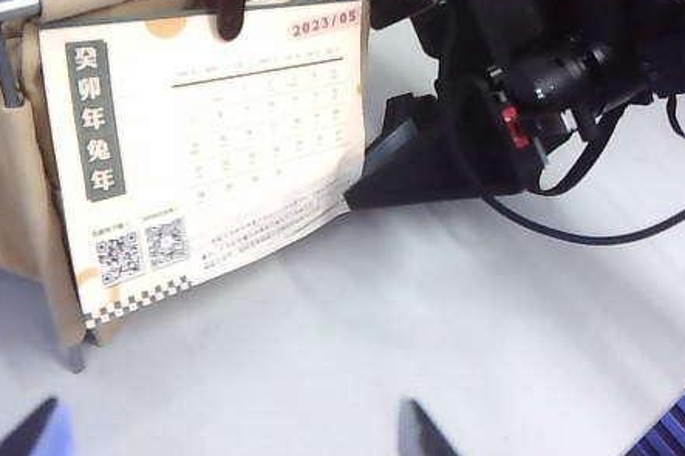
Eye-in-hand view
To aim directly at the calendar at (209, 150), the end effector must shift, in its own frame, down.
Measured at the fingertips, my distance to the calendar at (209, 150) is 19.2 cm.
